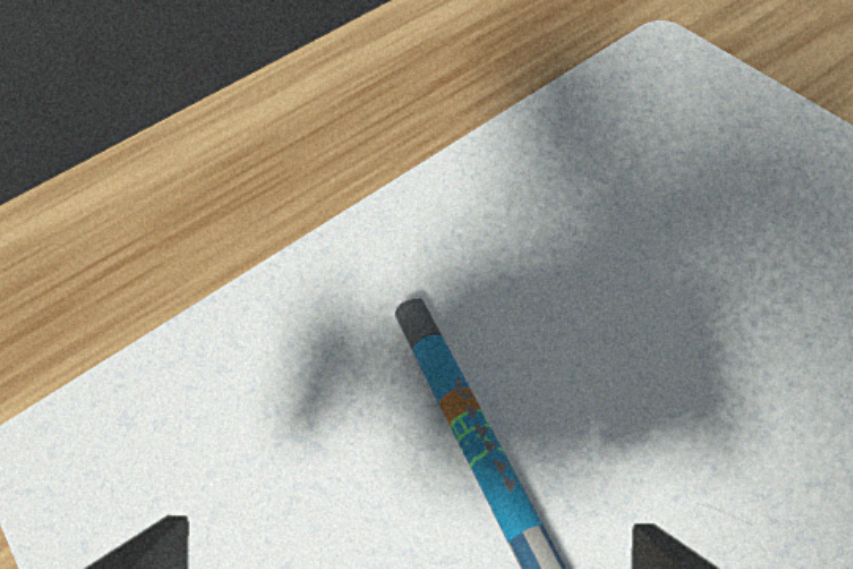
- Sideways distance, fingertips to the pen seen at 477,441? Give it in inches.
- Right by 0.7 in
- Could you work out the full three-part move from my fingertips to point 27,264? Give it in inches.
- Left by 5.3 in, up by 2.0 in and forward by 4.8 in
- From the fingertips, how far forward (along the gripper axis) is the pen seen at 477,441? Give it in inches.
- Approx. 2.3 in
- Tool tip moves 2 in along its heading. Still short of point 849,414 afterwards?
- Yes
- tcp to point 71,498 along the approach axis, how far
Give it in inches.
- Approx. 2.7 in
